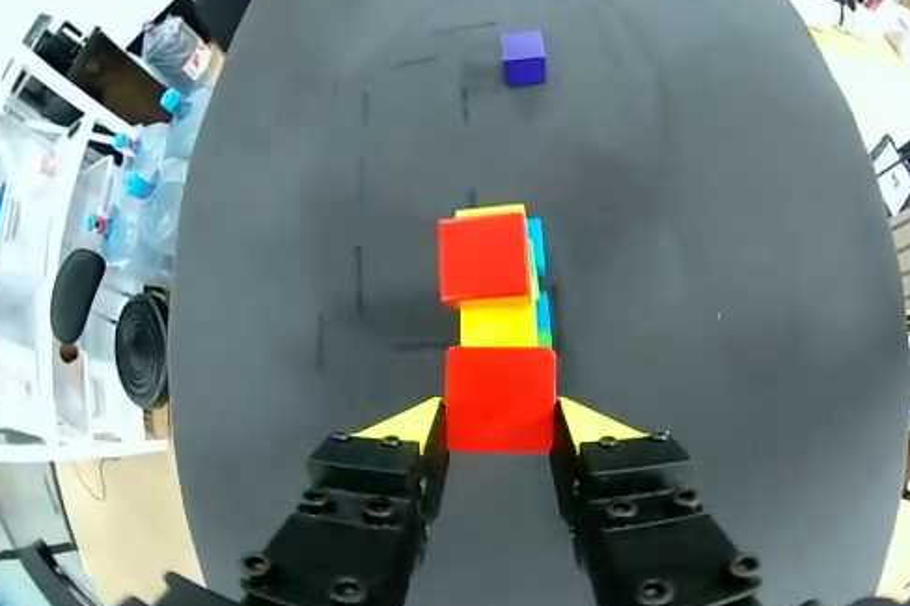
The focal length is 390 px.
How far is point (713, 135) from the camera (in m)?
0.263
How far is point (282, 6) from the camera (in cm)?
36.4
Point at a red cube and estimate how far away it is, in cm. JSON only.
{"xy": [498, 396], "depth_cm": 10.5}
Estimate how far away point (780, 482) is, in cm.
19.1
